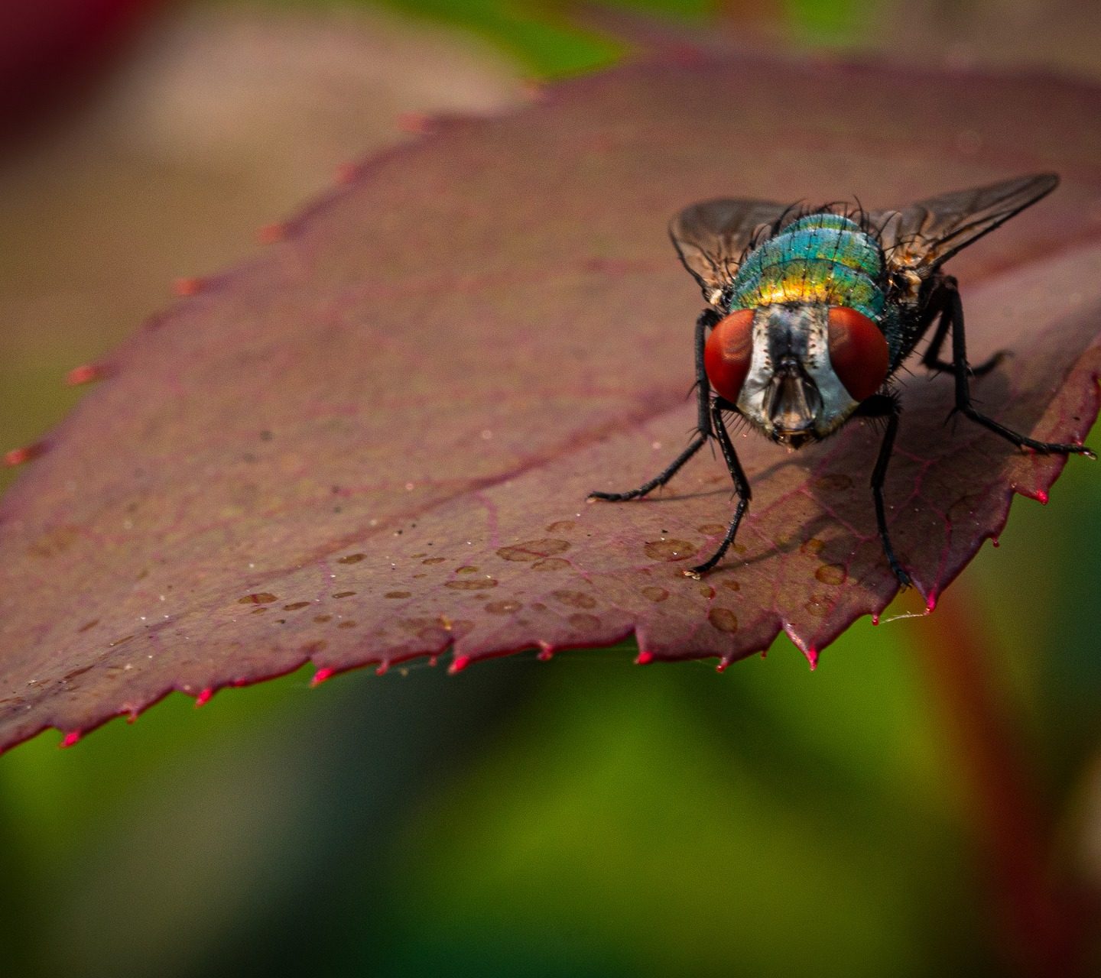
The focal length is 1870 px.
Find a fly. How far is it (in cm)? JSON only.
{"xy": [828, 324], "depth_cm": 3.3}
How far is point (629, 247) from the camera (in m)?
0.04
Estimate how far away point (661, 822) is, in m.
0.04
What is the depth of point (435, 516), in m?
0.03
